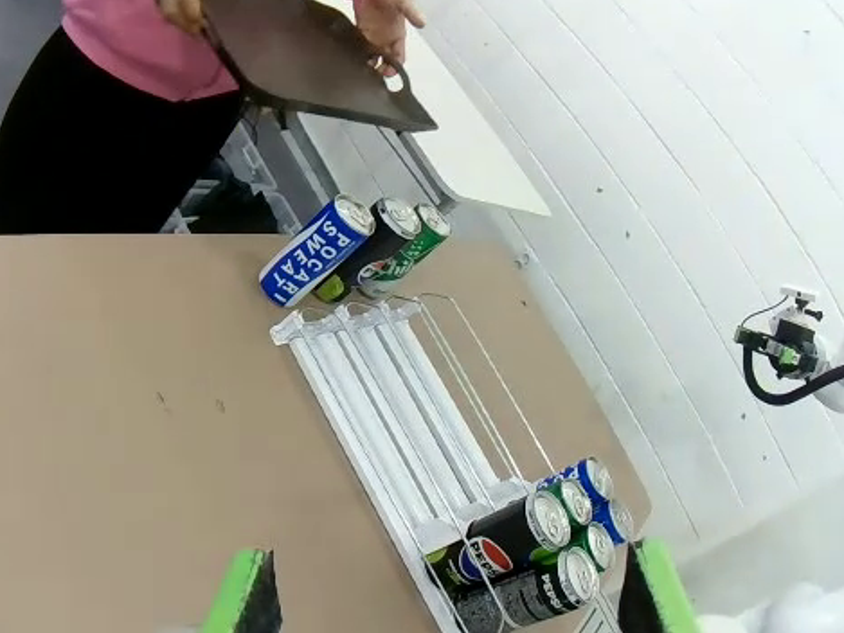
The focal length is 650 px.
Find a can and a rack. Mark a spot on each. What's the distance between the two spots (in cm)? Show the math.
Can: pixel (341, 231), depth: about 62.2 cm
Rack: pixel (384, 367), depth: about 73.8 cm
Gap across the image: about 14.2 cm
Depth gap = 73.8 - 62.2 = 11.6 cm
Distance = sqrt(gap across the image^2 + depth gap^2) = sqrt(14.2^2 + 11.6^2) = 18.3 cm
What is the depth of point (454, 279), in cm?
98.4
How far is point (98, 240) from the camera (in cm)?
55.4
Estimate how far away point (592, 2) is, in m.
1.807
